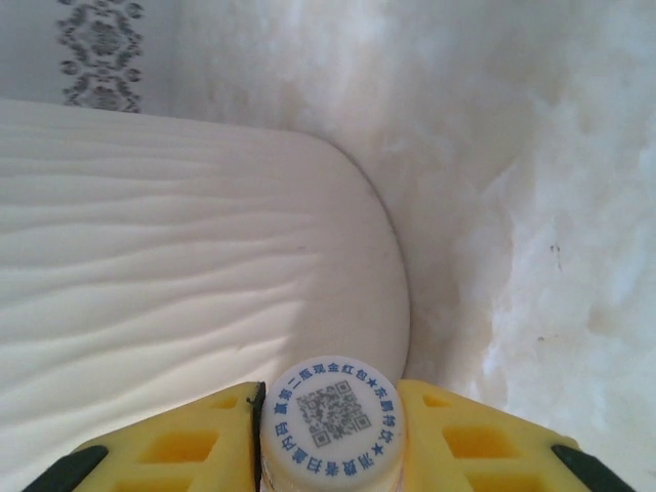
[INFO] camera proximity pixel (x=452, y=422) vs pixel (x=272, y=331): pixel (x=452, y=422)
[INFO] closer to viewer pixel (x=576, y=208) vs pixel (x=499, y=408): pixel (x=576, y=208)
[INFO] additional distance pixel (x=472, y=157) beyond pixel (x=64, y=326): 6.5 cm
[INFO] pixel (x=510, y=246) camera distance: 17.4 cm
